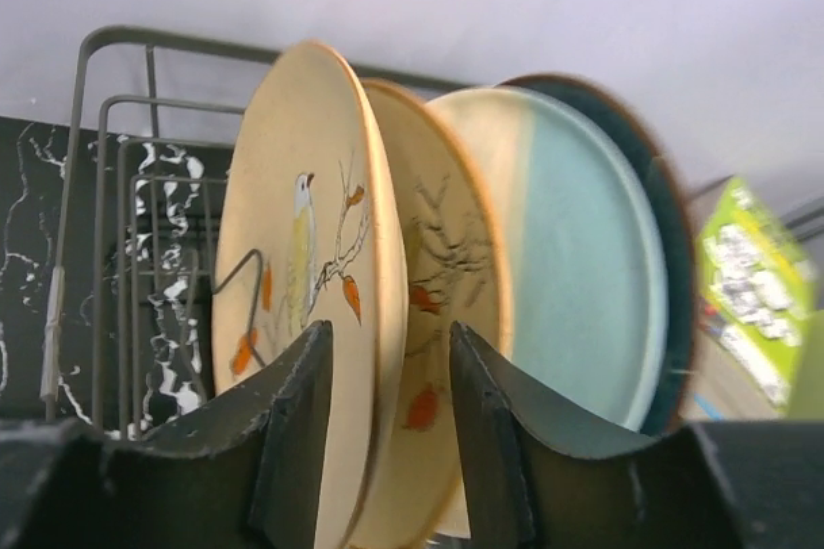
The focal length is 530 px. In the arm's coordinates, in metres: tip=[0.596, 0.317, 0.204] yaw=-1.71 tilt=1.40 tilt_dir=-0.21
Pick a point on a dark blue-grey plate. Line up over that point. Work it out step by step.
Dark blue-grey plate: pixel (675, 275)
Where the gripper would land: (390, 335)
Offset right in the image ~ 0.099 m
Offset up in the image ~ 0.030 m
Image right, in the arm's axes = (cos(yaw), sin(yaw)) = (cos(-1.71), sin(-1.71)) = (-0.139, -0.990)
Image up, in the arm's axes = (-sin(yaw), cos(yaw)) = (0.990, -0.139)
Move = offset right * image right + offset up * image up = 0.099 * (-0.139, -0.990) + 0.030 * (0.990, -0.139) = (0.016, -0.102) m
New position = tip + move = (0.596, 0.317) + (0.016, -0.102) = (0.612, 0.215) m
Distance to move = sqrt(0.016**2 + (-0.102)**2) = 0.103 m
Lined up already (within 0.02 m)? 0.103 >= 0.02, so no
